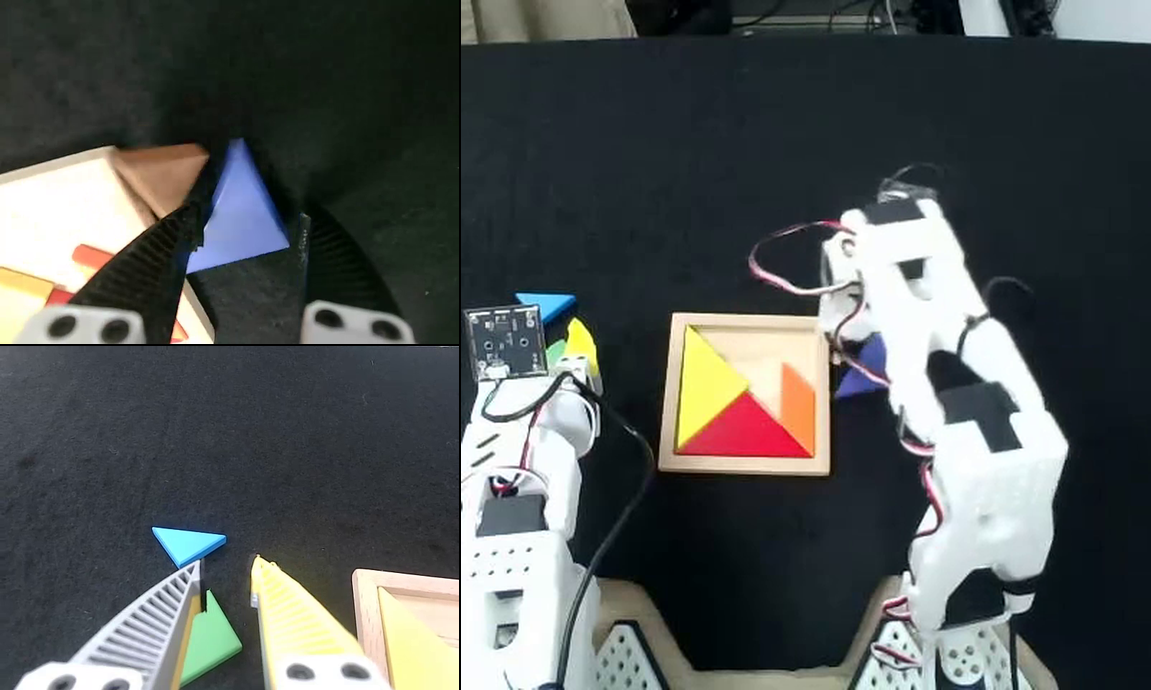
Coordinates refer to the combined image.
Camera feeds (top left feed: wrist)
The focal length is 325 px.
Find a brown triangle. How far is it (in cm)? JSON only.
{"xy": [161, 175], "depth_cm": 10.8}
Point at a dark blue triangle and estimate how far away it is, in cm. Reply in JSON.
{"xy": [240, 204], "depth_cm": 11.9}
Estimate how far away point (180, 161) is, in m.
0.106
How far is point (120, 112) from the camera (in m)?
0.107
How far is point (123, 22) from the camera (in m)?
0.092
